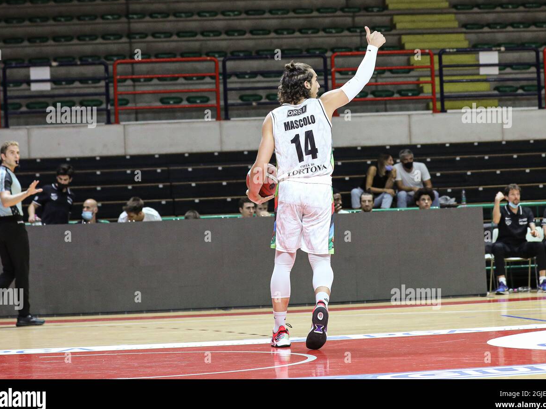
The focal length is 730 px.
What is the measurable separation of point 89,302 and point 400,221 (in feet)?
13.0

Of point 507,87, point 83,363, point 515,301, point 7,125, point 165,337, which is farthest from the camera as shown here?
point 507,87

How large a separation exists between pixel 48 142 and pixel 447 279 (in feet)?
27.4

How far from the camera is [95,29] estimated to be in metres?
18.7

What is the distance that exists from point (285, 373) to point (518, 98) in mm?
15376

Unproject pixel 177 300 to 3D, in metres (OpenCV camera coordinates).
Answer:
(-1.17, 1.18, 8.99)

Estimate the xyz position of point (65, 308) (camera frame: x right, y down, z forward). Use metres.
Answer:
(-2.52, 1.27, 8.94)

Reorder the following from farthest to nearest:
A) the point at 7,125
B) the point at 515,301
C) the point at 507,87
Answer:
the point at 507,87, the point at 7,125, the point at 515,301

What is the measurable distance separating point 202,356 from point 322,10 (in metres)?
16.2

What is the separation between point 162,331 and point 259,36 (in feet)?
44.0

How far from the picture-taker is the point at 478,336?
15.8 ft

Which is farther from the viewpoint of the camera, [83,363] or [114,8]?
[114,8]

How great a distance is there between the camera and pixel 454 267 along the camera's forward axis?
9.12m

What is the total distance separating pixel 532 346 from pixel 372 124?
1055 centimetres

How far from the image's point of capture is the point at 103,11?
62.7ft

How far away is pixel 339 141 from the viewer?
14269 millimetres

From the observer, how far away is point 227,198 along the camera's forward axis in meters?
13.1

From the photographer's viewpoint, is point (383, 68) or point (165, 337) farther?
point (383, 68)

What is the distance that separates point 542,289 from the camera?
31.1 feet

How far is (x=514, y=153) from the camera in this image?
556 inches

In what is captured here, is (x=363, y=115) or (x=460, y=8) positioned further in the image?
(x=460, y=8)

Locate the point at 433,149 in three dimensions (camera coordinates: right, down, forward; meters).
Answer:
(3.12, -1.07, 14.19)

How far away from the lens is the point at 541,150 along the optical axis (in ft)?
46.8
